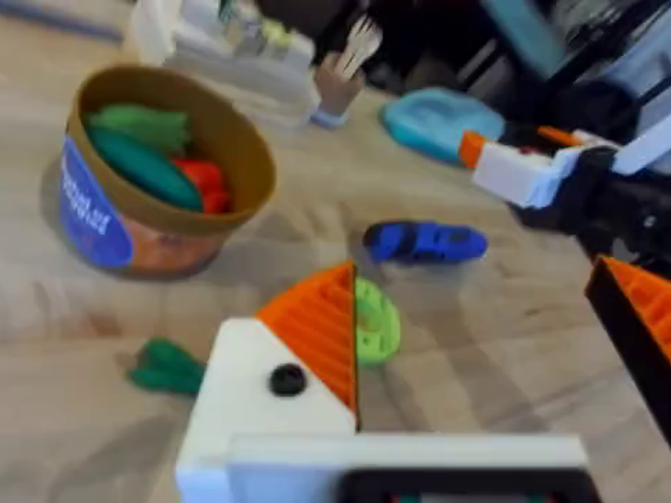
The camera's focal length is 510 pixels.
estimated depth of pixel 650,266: 0.383 meters
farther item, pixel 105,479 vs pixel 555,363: Pixel 555,363
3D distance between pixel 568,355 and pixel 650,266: 0.372 meters
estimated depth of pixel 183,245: 0.341 meters
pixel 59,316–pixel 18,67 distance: 0.230 meters
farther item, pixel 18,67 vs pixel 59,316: Pixel 18,67
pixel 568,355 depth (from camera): 0.716 meters
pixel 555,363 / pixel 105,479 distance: 0.579 meters
